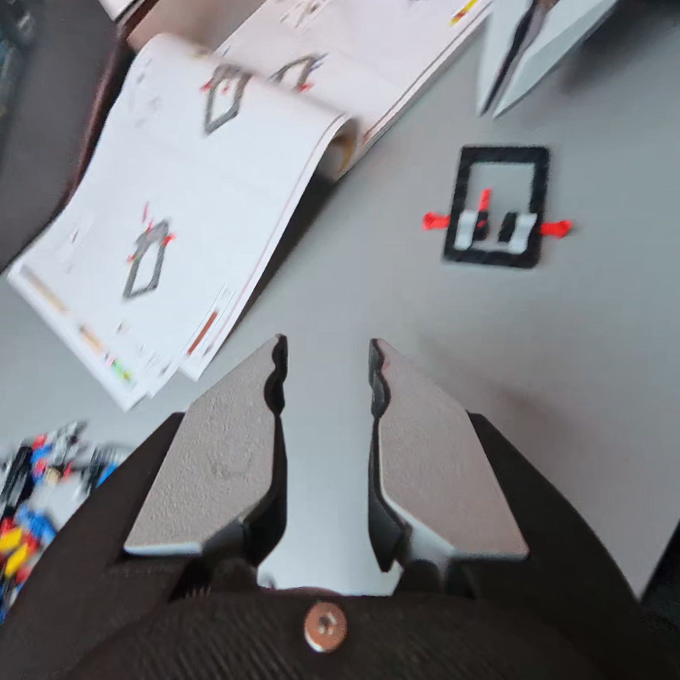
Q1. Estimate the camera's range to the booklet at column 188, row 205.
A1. 27.8 cm

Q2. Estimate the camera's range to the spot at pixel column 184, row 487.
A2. 7.0 cm

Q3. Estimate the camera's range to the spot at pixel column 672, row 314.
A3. 21.0 cm

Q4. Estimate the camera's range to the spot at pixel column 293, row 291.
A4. 25.8 cm

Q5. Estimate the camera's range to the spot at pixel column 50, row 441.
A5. 24.1 cm

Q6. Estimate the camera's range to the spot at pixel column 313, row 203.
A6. 28.2 cm

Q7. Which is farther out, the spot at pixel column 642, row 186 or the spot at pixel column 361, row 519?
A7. the spot at pixel column 642, row 186

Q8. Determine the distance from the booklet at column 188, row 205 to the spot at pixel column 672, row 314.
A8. 31.8 cm

